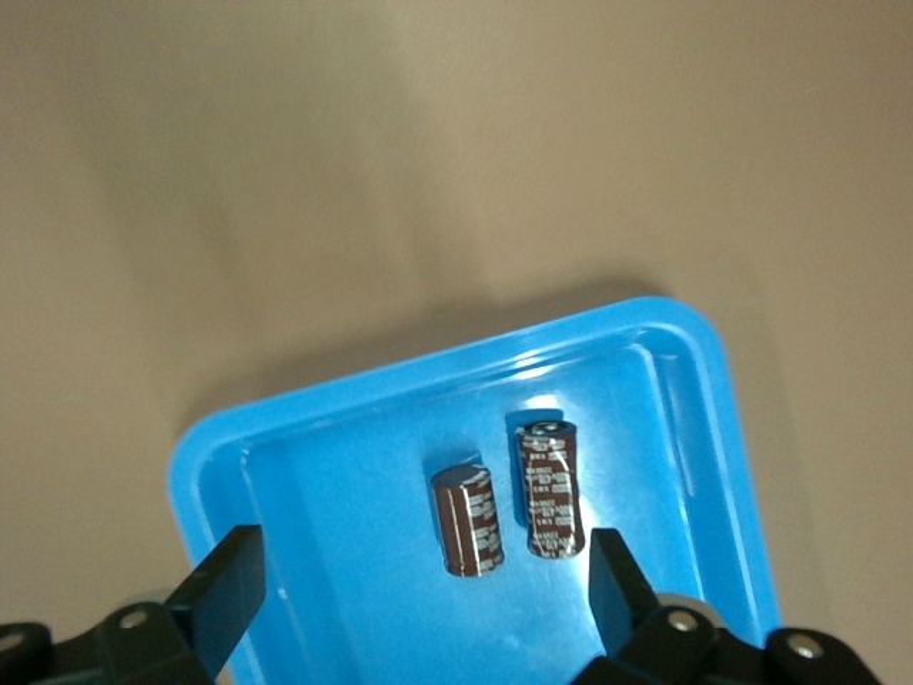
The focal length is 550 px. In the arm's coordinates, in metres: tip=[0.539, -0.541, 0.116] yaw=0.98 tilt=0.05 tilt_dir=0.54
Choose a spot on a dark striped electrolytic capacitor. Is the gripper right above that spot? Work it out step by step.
Dark striped electrolytic capacitor: at (464, 495)
Going straight down, the gripper lands at: (430, 446)
Offset right in the image: about 0.016 m
Offset up in the image: about -0.015 m
Image right, in the arm's axes = (cos(yaw), sin(yaw)) = (cos(0.98), sin(0.98)) = (0.557, 0.830)
Image up, in the arm's axes = (-sin(yaw), cos(yaw)) = (-0.830, 0.557)
Move = offset right * image right + offset up * image up = 0.016 * (0.557, 0.830) + (-0.015) * (-0.830, 0.557) = (0.021, 0.005) m
Goal = tip + move = (0.539, -0.541) + (0.021, 0.005) = (0.560, -0.536) m
Length of the move = sqrt(0.021^2 + 0.005^2) = 0.022 m
Lined up (within 0.02 m)? 0.022 >= 0.02, so no
